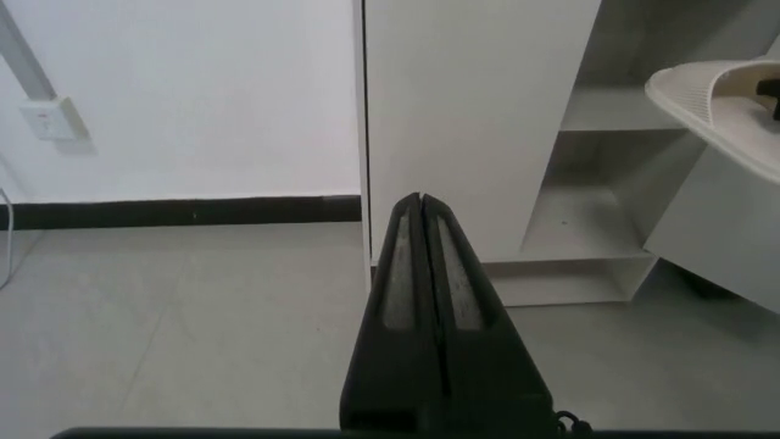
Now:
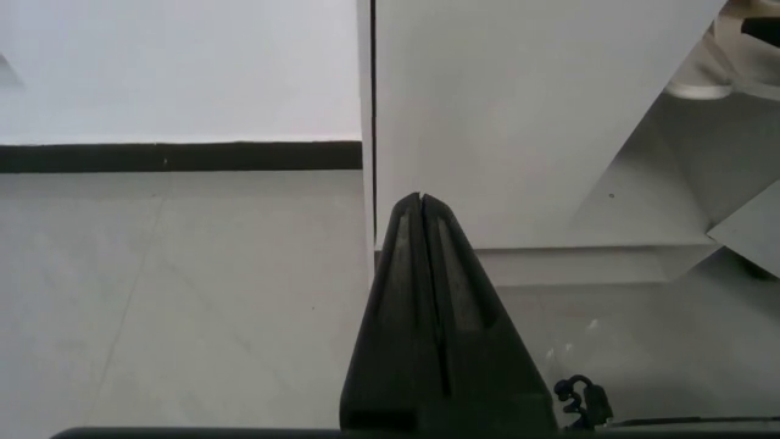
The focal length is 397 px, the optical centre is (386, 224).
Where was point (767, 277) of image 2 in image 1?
[710, 295]
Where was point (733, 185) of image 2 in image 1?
[652, 206]
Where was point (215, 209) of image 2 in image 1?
[234, 252]
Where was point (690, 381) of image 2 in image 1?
[656, 383]
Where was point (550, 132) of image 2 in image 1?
[493, 154]
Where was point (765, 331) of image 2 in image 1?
[717, 340]
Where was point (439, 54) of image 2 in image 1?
[409, 97]
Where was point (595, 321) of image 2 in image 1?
[566, 335]
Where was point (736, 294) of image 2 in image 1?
[688, 311]
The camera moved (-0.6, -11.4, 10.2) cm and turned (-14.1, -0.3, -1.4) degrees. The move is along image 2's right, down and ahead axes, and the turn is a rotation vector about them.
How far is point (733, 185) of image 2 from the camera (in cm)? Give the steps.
In image 1: (652, 206)
Lens distortion: small
With the camera's turn undone = (652, 206) rotated by (14.1, 0.3, 1.4) degrees = (668, 112)
Shift in y = 112 - 185 = -73 px
Pixels from centre = 112 - 224 = -112 px
Depth = (focal length × move down - pixels from centre × move ahead) / shift = (397 × (-11.4) - (-112) × 10.2) / (-73) = (-4525.8 - (-1142.4)) / (-73) = -3383.4 / (-73) = 46.3 cm
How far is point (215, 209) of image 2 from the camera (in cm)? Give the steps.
In image 1: (234, 252)
Lens distortion: small
With the camera's turn undone = (234, 252) rotated by (14.1, 0.3, 1.4) degrees = (235, 150)
Shift in y = 150 - 209 = -59 px
Pixels from centre = 150 - 224 = -74 px
Depth = (focal length × move down - pixels from centre × move ahead) / shift = (397 × (-11.4) - (-74) × 10.2) / (-59) = (-4525.8 - (-754.8)) / (-59) = -3771 / (-59) = 63.9 cm
